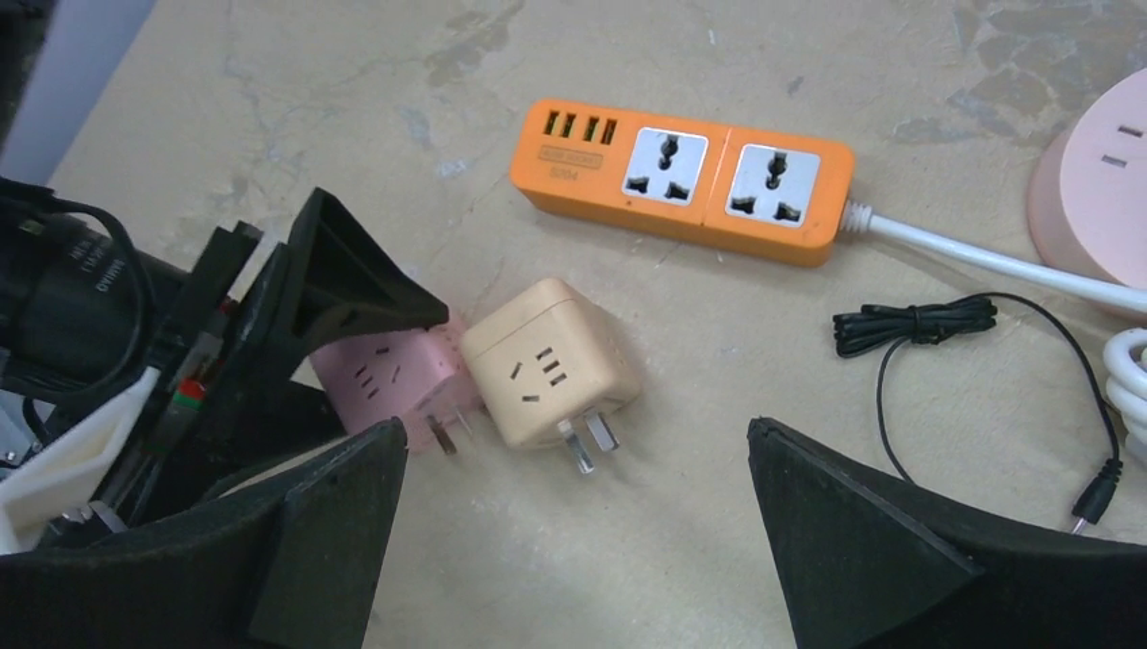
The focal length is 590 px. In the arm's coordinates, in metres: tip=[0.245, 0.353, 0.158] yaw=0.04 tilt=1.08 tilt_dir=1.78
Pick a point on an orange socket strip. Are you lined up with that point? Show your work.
Orange socket strip: pixel (735, 188)
Spot straight below the gripper: (673, 455)
Offset right in the image ≈ 0.039 m
Offset up in the image ≈ 0.114 m
Image right, in the arm's axes = (cos(yaw), sin(yaw)) = (cos(0.04), sin(0.04)) = (0.999, 0.040)
Image up, in the arm's axes = (-sin(yaw), cos(yaw)) = (-0.040, 0.999)
Move = offset right × image right + offset up × image up = 0.039 × (0.999, 0.040) + 0.114 × (-0.040, 0.999) = (0.034, 0.115) m
New position = tip + move = (0.245, 0.353) + (0.034, 0.115) = (0.279, 0.468) m
Length of the move = √(0.034² + 0.115²) = 0.120 m
Lined up (within 0.02 m)? 0.120 ≥ 0.02, so no
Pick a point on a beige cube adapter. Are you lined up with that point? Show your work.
Beige cube adapter: pixel (555, 377)
Spot straight below the gripper: (673, 455)
Offset right in the image ≈ -0.038 m
Offset up in the image ≈ 0.031 m
Image right, in the arm's axes = (cos(yaw), sin(yaw)) = (cos(0.04), sin(0.04)) = (0.999, 0.040)
Image up, in the arm's axes = (-sin(yaw), cos(yaw)) = (-0.040, 0.999)
Move = offset right × image right + offset up × image up = -0.038 × (0.999, 0.040) + 0.031 × (-0.040, 0.999) = (-0.039, 0.029) m
New position = tip + move = (0.245, 0.353) + (-0.039, 0.029) = (0.206, 0.382) m
Length of the move = √((-0.039)² + 0.029²) = 0.049 m
Lined up (within 0.02 m)? 0.049 ≥ 0.02, so no
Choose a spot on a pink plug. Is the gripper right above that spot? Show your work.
Pink plug: pixel (392, 375)
Spot straight below the gripper: (673, 455)
Offset right in the image ≈ -0.115 m
Offset up in the image ≈ 0.036 m
Image right, in the arm's axes = (cos(yaw), sin(yaw)) = (cos(0.04), sin(0.04)) = (0.999, 0.040)
Image up, in the arm's axes = (-sin(yaw), cos(yaw)) = (-0.040, 0.999)
Move = offset right × image right + offset up × image up = -0.115 × (0.999, 0.040) + 0.036 × (-0.040, 0.999) = (-0.116, 0.031) m
New position = tip + move = (0.245, 0.353) + (-0.116, 0.031) = (0.129, 0.384) m
Length of the move = √((-0.116)² + 0.031²) = 0.120 m
Lined up (within 0.02 m)? 0.120 ≥ 0.02, so no
